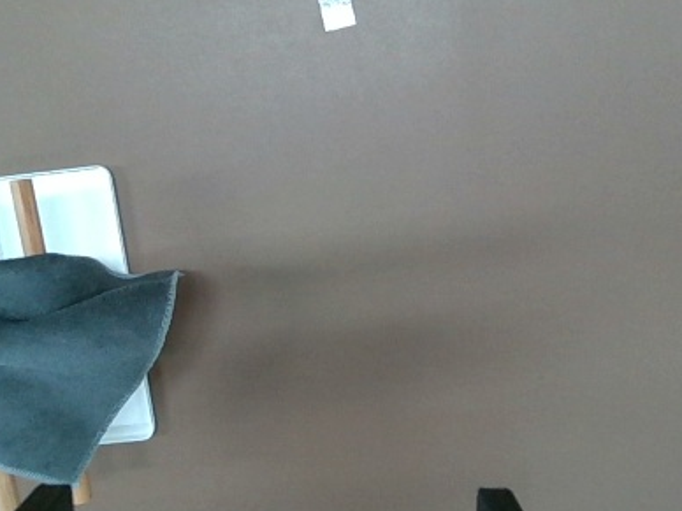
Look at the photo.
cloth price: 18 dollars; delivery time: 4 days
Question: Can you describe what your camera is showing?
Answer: A dark grey-blue cloth is draped over a white, round-cornered object and wooden sticks at the left of a mostly bare brownish surface.

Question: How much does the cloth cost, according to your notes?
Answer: 18 dollars

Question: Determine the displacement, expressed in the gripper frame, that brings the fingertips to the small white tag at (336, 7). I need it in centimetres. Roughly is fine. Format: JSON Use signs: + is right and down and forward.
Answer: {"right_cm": 2, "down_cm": -21, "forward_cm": 38}

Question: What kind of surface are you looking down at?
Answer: A plain brownish-grey surface

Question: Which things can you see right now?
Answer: A dark cloth, a white tray-like object, wooden sticks, a small white tag and black gripper tips

